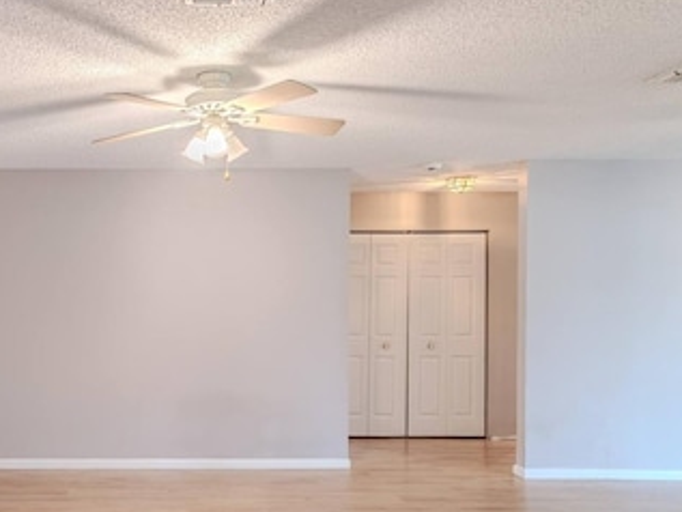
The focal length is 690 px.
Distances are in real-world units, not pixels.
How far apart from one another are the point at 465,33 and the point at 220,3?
1.00m

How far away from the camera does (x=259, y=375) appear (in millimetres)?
5495

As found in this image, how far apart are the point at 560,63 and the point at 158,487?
3.68m

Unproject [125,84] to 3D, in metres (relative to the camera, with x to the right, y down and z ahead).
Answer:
(-1.04, -0.82, 3.32)

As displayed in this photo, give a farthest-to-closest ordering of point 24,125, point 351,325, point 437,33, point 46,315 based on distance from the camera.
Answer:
point 351,325 > point 46,315 > point 24,125 > point 437,33

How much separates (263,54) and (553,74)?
1.38m

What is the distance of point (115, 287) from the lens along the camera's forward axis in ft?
17.7

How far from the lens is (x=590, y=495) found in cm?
497

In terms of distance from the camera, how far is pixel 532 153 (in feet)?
17.6

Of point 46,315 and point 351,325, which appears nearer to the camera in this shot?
point 46,315

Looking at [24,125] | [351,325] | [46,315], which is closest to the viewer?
[24,125]

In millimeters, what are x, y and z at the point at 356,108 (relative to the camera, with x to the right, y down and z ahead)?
(63, -794, 3928)

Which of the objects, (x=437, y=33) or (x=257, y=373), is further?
(x=257, y=373)

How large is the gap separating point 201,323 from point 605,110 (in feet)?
10.5

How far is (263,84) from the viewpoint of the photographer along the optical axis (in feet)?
11.2

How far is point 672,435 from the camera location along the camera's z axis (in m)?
5.59

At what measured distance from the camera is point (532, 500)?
4.82m

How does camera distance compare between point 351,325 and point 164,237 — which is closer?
point 164,237

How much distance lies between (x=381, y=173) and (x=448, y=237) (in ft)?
5.31

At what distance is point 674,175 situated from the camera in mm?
5742

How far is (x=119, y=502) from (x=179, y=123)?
2.52 m

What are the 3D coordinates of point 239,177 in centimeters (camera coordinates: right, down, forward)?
(-83, -62, 560)

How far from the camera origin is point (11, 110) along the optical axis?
3.70 meters
